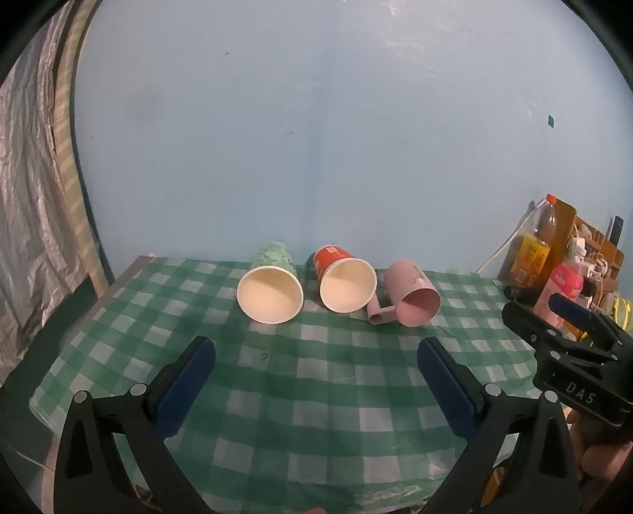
i need the depth for the point at (472, 333)
Use mm. Tell me briefly.

Roughly 335 millimetres from the viewpoint.

Farther one, the point at (518, 286) or the point at (344, 84)? Tell me briefly.

It would be the point at (518, 286).

what depth is the point at (123, 328) at
Use mm. Tell me briefly.

255 millimetres or so.

How much is the distance from the point at (518, 286) to the point at (472, 333) in mm? Tell me briefly.

That's roughly 281 millimetres.

Seen from the camera, which is farther off, the point at (431, 342) or the point at (199, 132)? Tell me briefly.

the point at (199, 132)

What's the depth of the point at (310, 174) in this frame in mm? Tell me briefly.

It's 383 millimetres away.

